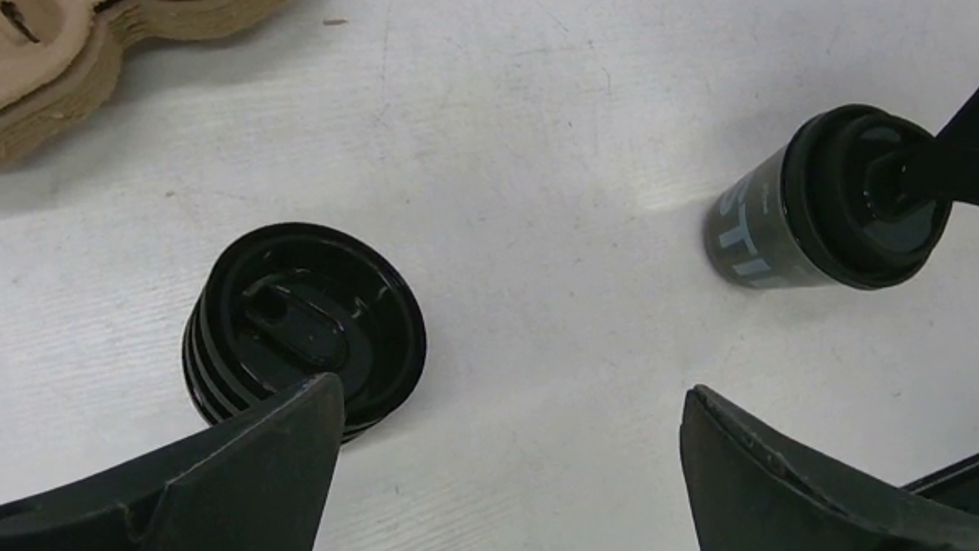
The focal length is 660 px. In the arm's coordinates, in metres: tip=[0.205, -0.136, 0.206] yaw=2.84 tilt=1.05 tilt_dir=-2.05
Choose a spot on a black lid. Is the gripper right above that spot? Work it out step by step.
Black lid: at (298, 303)
Spot straight below the gripper: (407, 403)
Offset right in the image ≈ -0.053 m
Offset up in the image ≈ 0.039 m
Image right, in the arm's axes = (cos(yaw), sin(yaw)) = (cos(2.84), sin(2.84)) = (-0.955, 0.297)
Image up, in the arm's axes = (-sin(yaw), cos(yaw)) = (-0.297, -0.955)
Move = offset right * image right + offset up * image up = -0.053 * (-0.955, 0.297) + 0.039 * (-0.297, -0.955) = (0.039, -0.053) m
New position = tip + move = (0.205, -0.136) + (0.039, -0.053) = (0.244, -0.189) m
Distance to move = sqrt(0.039^2 + (-0.053)^2) = 0.066 m
Lined up (within 0.02 m)? 0.066 >= 0.02, so no
